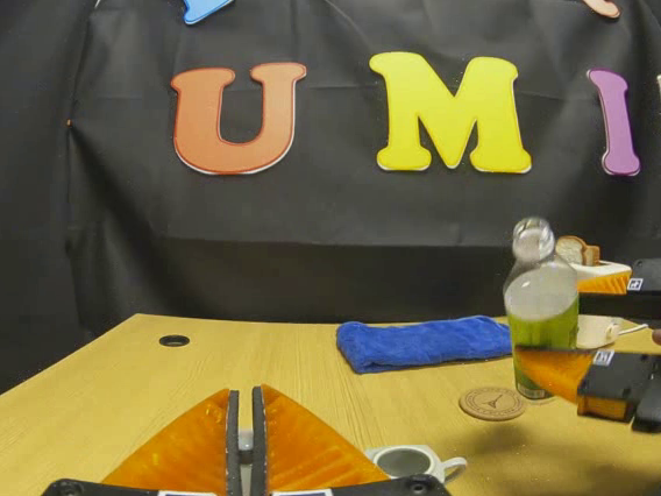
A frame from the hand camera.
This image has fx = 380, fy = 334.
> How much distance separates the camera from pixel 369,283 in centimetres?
75.4 cm
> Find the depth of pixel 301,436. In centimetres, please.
10.6 cm
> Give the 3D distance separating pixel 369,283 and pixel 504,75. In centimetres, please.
62.0 cm
